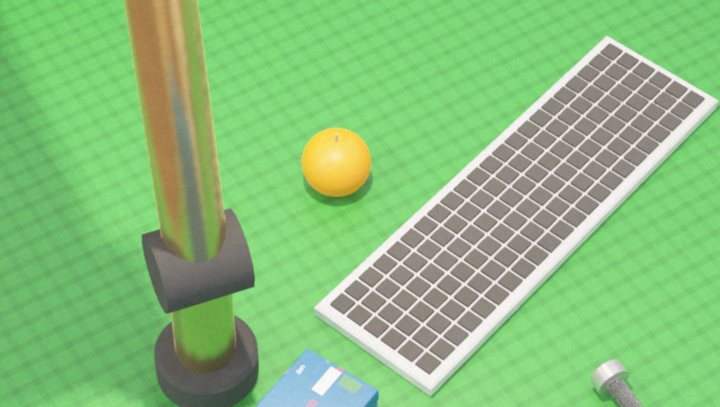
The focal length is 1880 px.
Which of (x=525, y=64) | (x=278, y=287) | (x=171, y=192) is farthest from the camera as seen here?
(x=525, y=64)

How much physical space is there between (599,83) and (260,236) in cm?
36.3

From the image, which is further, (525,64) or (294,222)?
(525,64)

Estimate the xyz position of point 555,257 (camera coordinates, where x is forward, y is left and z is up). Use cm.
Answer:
(166.0, -17.3, -4.8)

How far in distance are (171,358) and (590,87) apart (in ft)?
1.637

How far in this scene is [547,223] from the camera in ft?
5.513

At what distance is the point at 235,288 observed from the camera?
1466 millimetres

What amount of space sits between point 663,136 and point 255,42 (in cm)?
40.7

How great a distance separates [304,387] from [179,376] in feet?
0.761

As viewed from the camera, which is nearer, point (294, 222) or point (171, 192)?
point (171, 192)

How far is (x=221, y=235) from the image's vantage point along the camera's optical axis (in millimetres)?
1441

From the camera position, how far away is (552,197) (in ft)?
5.587

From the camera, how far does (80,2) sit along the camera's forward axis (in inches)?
73.74

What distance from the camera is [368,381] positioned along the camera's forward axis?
1592mm

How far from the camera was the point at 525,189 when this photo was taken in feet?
5.594

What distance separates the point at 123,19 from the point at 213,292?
0.490 m

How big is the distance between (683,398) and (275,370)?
13.60 inches

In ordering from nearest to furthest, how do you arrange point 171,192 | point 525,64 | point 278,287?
point 171,192 → point 278,287 → point 525,64

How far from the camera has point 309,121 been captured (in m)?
1.777

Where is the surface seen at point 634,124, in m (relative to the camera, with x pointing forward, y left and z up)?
(1.757, -0.257, 0.074)

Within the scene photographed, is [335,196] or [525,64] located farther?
[525,64]

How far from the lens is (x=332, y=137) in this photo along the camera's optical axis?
1.688 m

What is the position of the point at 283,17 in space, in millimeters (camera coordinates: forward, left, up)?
(1864, 76, 185)
